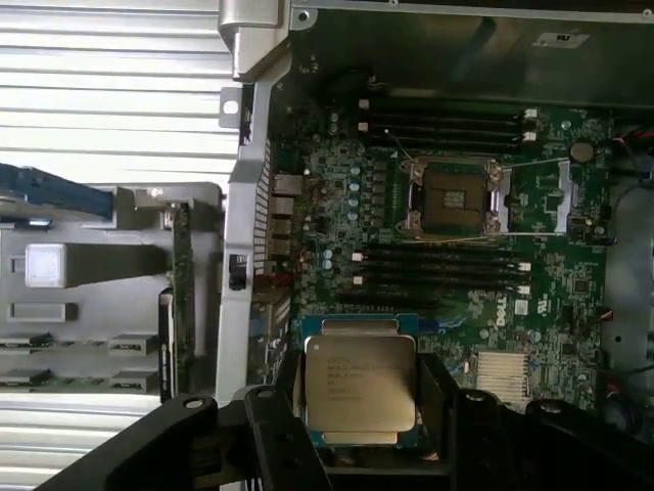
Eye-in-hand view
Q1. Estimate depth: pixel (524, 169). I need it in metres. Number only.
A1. 0.370

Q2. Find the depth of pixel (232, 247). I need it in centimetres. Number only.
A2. 22.4

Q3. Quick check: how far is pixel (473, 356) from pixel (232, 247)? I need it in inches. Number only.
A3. 10.2

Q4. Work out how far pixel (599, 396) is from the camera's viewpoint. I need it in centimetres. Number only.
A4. 36.9

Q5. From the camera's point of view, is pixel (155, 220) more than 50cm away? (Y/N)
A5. N

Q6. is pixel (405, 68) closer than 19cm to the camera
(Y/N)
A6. N

